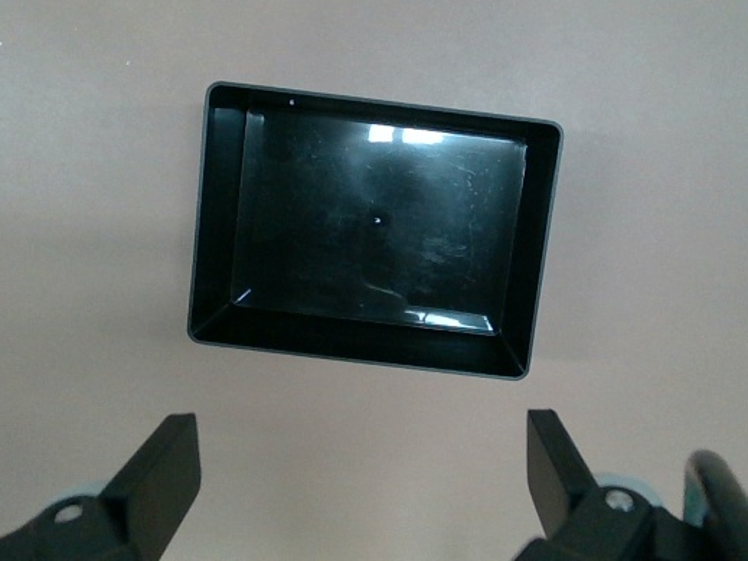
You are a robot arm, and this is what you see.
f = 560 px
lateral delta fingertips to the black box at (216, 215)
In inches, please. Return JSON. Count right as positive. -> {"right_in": -6}
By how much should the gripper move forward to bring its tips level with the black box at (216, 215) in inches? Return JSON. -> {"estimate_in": 15}
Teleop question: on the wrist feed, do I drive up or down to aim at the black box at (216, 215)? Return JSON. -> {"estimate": "up"}
